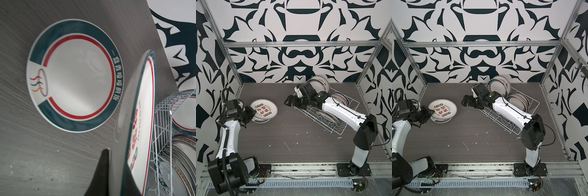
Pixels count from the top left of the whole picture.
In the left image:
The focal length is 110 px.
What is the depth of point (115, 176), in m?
0.06
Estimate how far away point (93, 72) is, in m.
0.23
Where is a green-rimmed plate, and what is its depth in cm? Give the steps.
Pixel: (75, 76)
Edges: (26, 77), (123, 74)
Size in pixels = sqrt((123 - 26)^2 + (77 - 74)^2) = 97 px
Physical size ≈ 19.6 cm
Depth = focal length * physical size / size in pixels = 110 * 19.6 / 97 = 22.2 cm
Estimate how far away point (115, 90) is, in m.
0.27
